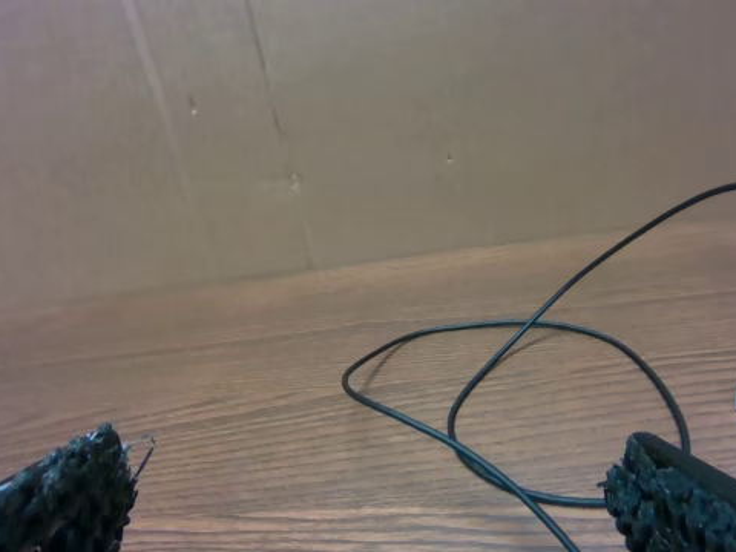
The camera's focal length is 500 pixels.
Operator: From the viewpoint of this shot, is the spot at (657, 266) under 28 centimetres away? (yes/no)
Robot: no
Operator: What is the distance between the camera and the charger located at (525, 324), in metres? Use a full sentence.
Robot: The depth of the charger located at (525, 324) is 0.433 metres.
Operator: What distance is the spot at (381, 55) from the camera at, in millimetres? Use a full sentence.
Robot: The camera sees the spot at (381, 55) at a depth of 543 millimetres.
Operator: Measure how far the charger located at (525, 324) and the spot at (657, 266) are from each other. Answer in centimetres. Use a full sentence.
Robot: The spot at (657, 266) lies at a distance from the charger located at (525, 324) of about 17.0 centimetres.
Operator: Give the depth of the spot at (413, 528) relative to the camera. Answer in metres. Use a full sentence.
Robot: The spot at (413, 528) sits 0.285 metres from the camera.
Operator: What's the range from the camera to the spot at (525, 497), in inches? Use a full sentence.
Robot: The spot at (525, 497) has a depth from the camera of 10.8 inches.
